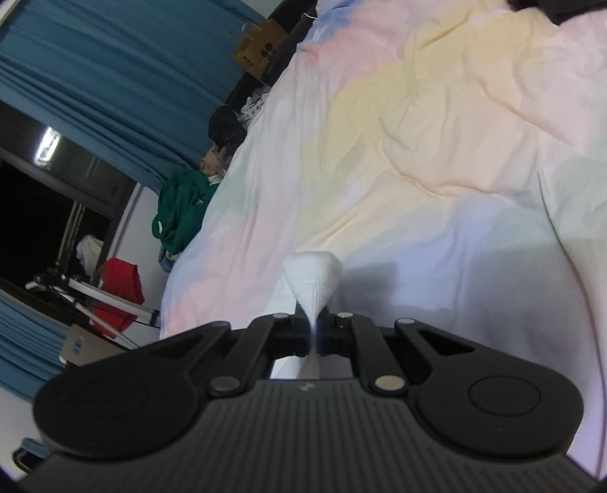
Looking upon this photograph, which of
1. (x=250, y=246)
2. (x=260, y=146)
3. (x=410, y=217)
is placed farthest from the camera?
(x=260, y=146)

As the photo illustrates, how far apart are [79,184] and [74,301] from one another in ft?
2.937

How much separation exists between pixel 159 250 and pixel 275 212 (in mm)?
1484

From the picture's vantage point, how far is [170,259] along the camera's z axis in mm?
1434

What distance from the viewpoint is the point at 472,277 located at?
0.571 ft

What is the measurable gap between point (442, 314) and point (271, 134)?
465 millimetres

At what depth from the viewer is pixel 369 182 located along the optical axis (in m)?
0.295

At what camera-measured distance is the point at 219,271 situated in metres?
0.466

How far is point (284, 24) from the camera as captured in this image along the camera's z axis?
134.1cm

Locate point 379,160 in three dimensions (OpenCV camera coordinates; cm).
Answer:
(7.8, -8.4, 29.6)

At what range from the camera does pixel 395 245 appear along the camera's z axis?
0.235 metres

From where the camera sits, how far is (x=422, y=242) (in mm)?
216

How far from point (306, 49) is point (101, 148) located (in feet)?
4.310

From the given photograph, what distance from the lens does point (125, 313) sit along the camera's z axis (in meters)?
1.179

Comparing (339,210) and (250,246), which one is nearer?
(339,210)

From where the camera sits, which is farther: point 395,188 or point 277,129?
point 277,129

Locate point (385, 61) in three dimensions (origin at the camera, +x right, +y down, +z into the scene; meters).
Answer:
(0.113, -0.259, 0.348)

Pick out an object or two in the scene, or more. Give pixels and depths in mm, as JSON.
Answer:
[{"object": "pastel bedspread", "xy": [436, 152], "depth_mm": 238}]
